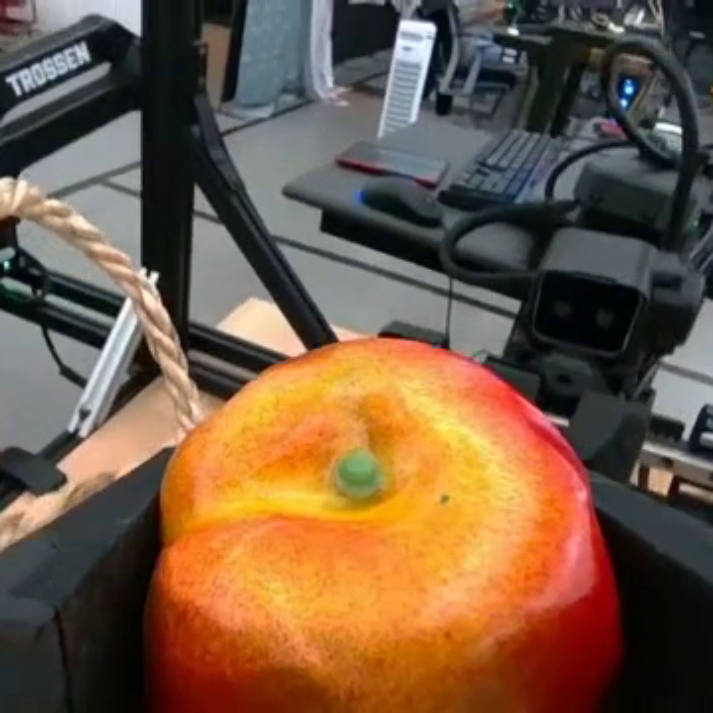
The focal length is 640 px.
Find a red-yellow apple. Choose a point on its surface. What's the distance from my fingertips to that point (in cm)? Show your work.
Where the fingertips would meet: pixel (362, 468), depth ~ 10.9 cm
Red-yellow apple: pixel (377, 535), depth ~ 7.2 cm
Forward = object depth - fingertip depth = 7.2 - 10.9 = -3.7 cm
Right of the fingertips ~ -0.2 cm
Down from the fingertips ~ 0.1 cm
Straight-line distance = sqrt(forward**2 + right**2 + down**2) = sqrt((-3.7)**2 + (-0.2)**2 + 0.1**2) = 3.7 cm
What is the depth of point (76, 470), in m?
0.497
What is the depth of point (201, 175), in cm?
49.5
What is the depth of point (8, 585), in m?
0.061
